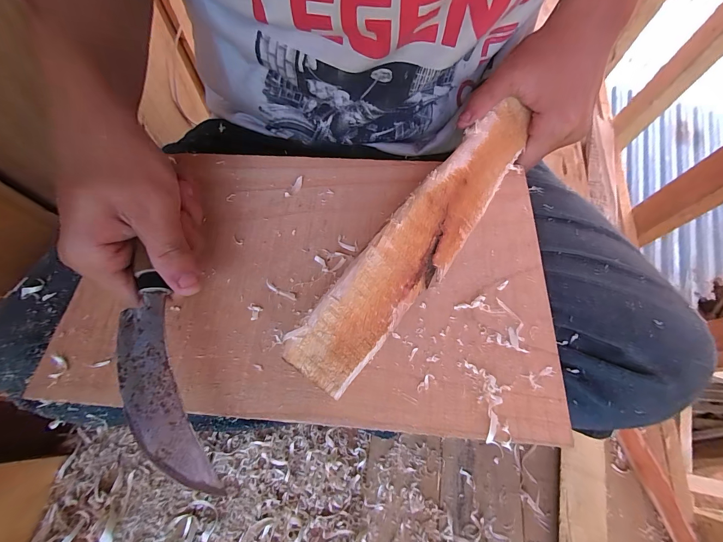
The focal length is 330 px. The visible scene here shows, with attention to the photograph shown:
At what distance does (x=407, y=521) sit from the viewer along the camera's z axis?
1.183 feet

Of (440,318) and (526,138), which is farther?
(526,138)

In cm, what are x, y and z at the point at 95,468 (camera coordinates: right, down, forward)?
(-30.2, 22.3, 37.0)

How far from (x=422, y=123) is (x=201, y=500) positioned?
0.46m

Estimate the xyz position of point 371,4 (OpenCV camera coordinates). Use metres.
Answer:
(0.006, -0.165, 0.202)

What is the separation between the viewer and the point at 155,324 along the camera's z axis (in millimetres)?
183

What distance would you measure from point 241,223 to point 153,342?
10.8 centimetres

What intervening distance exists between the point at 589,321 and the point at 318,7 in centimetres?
27.7

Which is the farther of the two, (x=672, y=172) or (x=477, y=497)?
(x=672, y=172)

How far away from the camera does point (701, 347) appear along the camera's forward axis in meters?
0.21

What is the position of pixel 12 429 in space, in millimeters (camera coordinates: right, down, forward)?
(-350, 160, 328)

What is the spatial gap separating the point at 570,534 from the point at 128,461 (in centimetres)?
49.1

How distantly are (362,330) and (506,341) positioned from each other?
9.5 centimetres

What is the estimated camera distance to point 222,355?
0.21 m

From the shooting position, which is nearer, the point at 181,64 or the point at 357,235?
the point at 357,235

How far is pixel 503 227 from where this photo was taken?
246 millimetres

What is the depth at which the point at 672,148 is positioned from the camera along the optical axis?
144.5 cm

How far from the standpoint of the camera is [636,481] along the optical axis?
14.70 inches

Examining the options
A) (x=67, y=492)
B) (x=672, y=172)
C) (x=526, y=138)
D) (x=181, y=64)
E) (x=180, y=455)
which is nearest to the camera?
(x=180, y=455)

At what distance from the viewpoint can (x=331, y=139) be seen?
300 mm

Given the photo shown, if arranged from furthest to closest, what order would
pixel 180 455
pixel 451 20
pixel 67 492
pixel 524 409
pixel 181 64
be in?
pixel 181 64
pixel 67 492
pixel 451 20
pixel 524 409
pixel 180 455

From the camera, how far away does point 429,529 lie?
36.0 centimetres

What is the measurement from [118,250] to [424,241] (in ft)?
0.59
